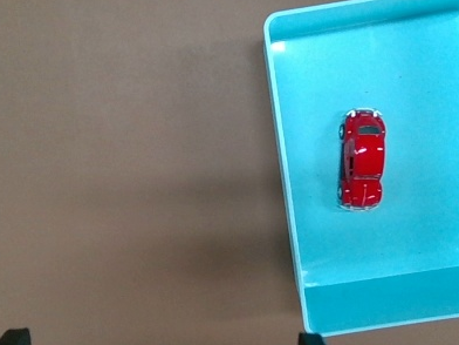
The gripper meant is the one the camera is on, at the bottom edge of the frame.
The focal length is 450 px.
Find the gripper displacement, left-right and up-down in the camera view, that aligns it with the toy.
A) 193 mm right, 39 mm up B) 193 mm right, 39 mm down C) 193 mm left, 39 mm down D) 193 mm left, 39 mm up
Answer: A
Tool tip moves 170 mm along its heading. Still short of the toy afterwards?
A) Yes B) No
Answer: A
